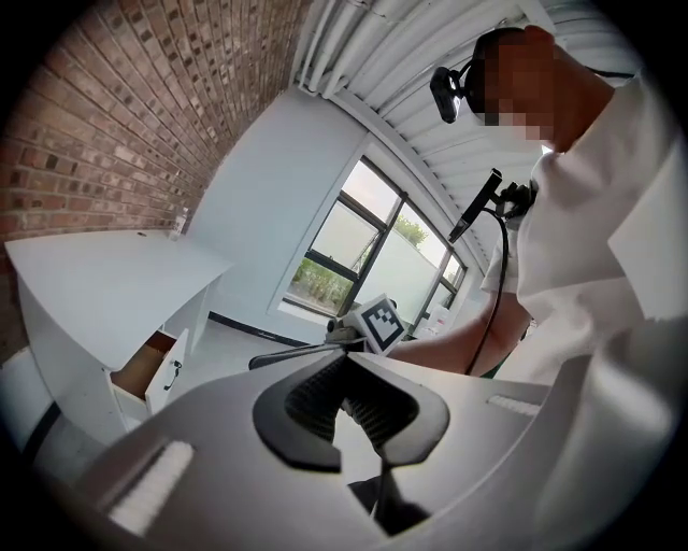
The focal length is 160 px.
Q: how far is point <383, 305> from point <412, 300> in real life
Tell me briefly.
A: Somewhere around 3.25 m.
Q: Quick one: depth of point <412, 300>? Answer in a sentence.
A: It's roughly 3.13 m from the lens.
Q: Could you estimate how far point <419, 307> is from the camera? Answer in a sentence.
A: It's 3.30 m away.
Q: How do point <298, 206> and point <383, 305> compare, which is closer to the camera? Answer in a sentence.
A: The closer one is point <383, 305>.
